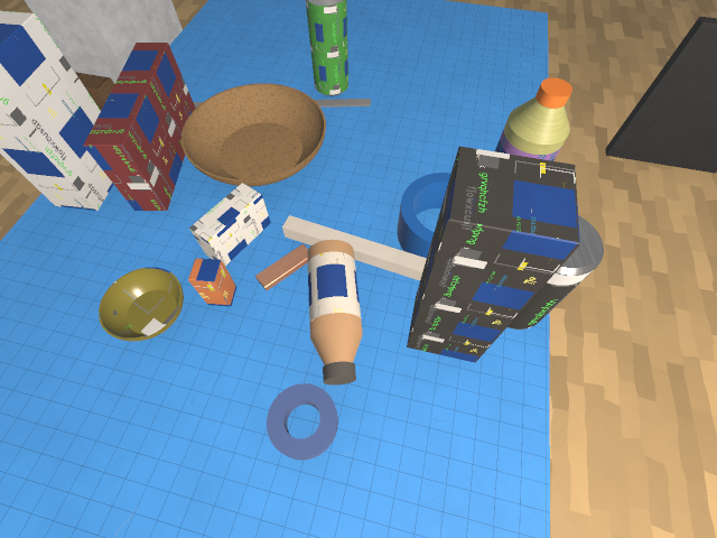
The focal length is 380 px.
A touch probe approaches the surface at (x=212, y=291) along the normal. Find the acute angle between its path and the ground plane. 0 deg
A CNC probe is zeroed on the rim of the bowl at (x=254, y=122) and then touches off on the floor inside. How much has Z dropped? 1.5 in
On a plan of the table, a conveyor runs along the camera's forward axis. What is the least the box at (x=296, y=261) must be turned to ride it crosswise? 41 deg
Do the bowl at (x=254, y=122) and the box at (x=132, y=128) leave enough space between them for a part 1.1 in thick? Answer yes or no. No
